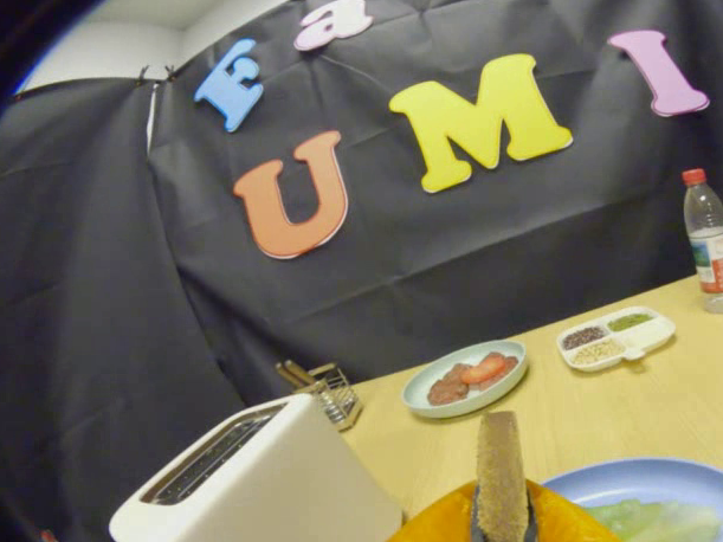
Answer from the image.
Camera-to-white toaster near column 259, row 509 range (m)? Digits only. 0.17
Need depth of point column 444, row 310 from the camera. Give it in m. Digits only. 0.84
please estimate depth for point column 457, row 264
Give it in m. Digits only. 0.82
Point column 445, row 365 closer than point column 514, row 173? yes
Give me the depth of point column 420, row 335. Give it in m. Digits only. 0.86
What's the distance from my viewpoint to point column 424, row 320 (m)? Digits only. 0.86
